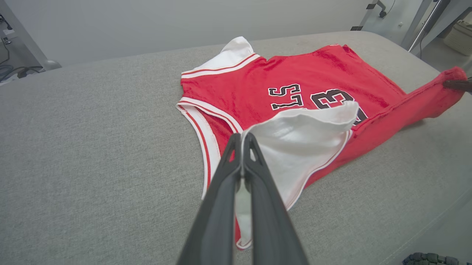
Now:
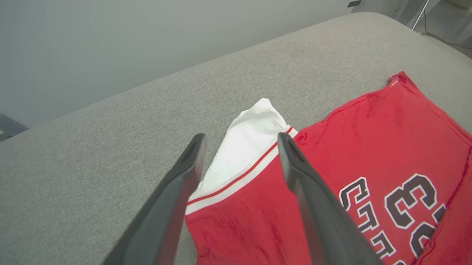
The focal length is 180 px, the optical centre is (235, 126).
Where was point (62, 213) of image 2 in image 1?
[119, 99]
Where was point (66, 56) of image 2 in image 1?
[125, 26]
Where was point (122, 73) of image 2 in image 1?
[160, 51]
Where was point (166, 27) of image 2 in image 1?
[203, 19]
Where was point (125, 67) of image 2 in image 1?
[164, 46]
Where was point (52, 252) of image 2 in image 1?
[108, 117]
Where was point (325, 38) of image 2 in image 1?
[325, 39]
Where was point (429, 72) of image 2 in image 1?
[406, 68]
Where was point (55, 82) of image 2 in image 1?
[109, 46]
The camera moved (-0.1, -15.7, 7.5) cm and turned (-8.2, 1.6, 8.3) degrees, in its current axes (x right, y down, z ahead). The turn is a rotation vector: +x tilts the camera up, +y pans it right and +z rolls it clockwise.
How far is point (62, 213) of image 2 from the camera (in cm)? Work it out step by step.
Match in image 1: (119, 99)
Lens distortion: too large to triangulate
Depth by eye ~ 19.6 cm
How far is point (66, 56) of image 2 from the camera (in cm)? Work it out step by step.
Match in image 1: (125, 26)
Lens distortion: too large to triangulate
Depth by eye ~ 39.6 cm
